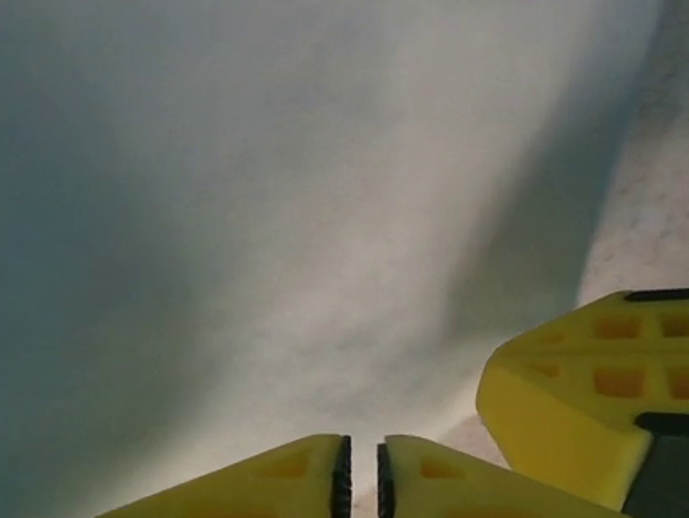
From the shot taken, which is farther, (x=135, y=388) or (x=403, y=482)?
(x=135, y=388)

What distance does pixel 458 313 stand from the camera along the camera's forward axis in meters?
0.182

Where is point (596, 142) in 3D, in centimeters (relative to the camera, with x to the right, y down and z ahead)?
(7.6, -3.5, 19.3)

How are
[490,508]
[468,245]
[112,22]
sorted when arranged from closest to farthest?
[490,508]
[112,22]
[468,245]

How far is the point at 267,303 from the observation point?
134mm

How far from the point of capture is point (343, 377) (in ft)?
0.528

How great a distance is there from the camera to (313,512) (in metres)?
0.068

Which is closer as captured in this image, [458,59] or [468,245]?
[458,59]

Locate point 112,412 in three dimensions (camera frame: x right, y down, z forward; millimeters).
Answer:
(-42, 28, 120)

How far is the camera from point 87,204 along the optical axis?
99 millimetres

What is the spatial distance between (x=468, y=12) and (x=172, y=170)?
0.076 metres

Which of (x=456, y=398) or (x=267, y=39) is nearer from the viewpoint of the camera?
(x=267, y=39)

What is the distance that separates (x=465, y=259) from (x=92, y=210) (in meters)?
0.102

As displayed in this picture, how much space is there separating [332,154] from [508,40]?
0.056 meters

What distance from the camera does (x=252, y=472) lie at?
0.078 m

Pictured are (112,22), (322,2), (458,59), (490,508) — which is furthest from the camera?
(458,59)

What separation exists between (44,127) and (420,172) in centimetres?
8.3

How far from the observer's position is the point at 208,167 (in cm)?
11.1

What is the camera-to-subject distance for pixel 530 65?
0.159 m

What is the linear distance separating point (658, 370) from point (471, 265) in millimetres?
61

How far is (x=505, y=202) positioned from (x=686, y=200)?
117 mm

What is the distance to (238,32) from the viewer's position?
0.105 metres

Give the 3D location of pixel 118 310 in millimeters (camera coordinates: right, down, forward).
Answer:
(-38, 9, 111)
